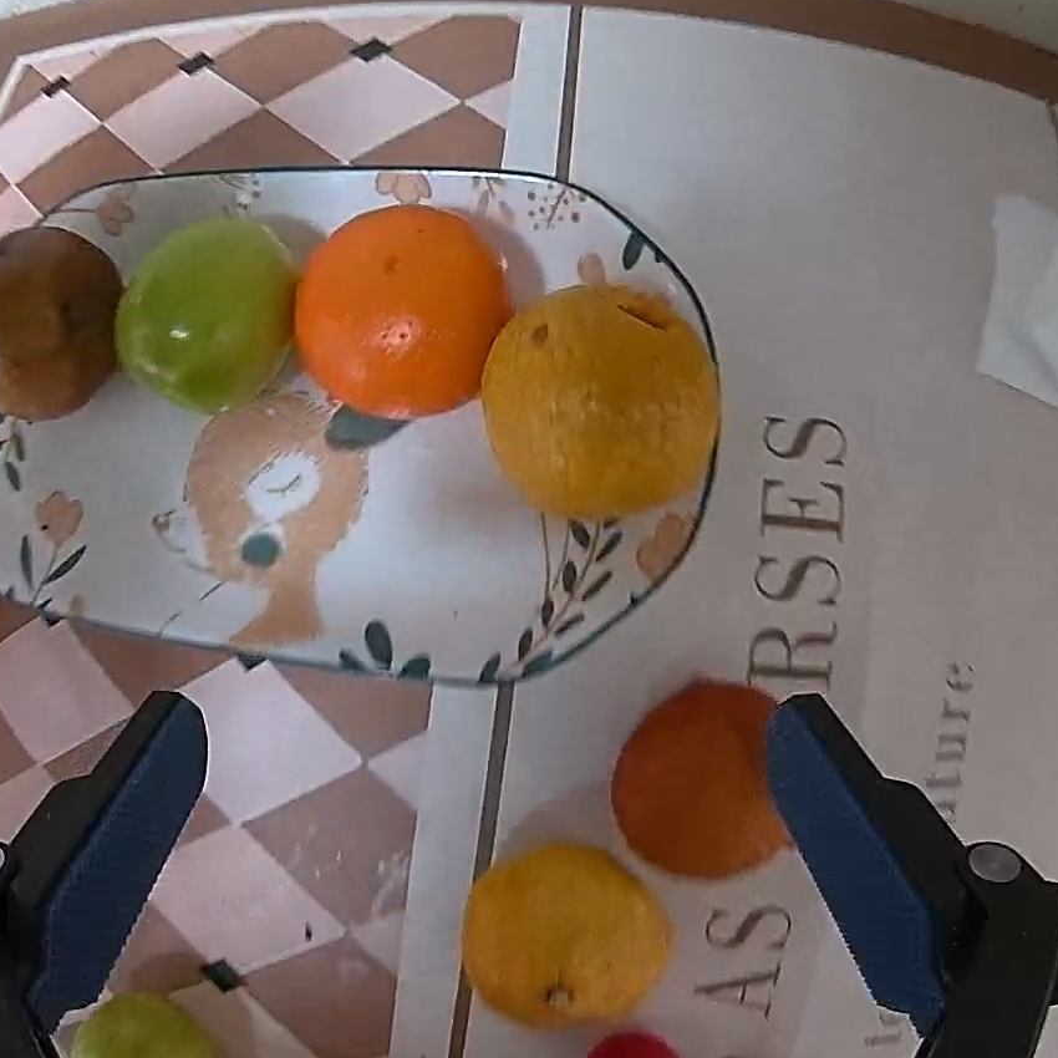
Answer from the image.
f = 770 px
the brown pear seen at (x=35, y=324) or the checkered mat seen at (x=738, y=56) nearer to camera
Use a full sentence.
Out of the brown pear seen at (x=35, y=324) and the checkered mat seen at (x=738, y=56), closest to the camera is the brown pear.
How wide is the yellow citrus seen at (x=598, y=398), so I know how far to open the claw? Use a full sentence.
For the yellow citrus seen at (x=598, y=398), the width is 0.059 meters.
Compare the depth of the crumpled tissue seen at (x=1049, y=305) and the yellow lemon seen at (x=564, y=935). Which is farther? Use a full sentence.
From the camera's viewpoint, the farther of the crumpled tissue seen at (x=1049, y=305) and the yellow lemon seen at (x=564, y=935) is the crumpled tissue.
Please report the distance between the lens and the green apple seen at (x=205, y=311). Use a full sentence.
The z-distance from the camera to the green apple seen at (x=205, y=311) is 0.205 meters.
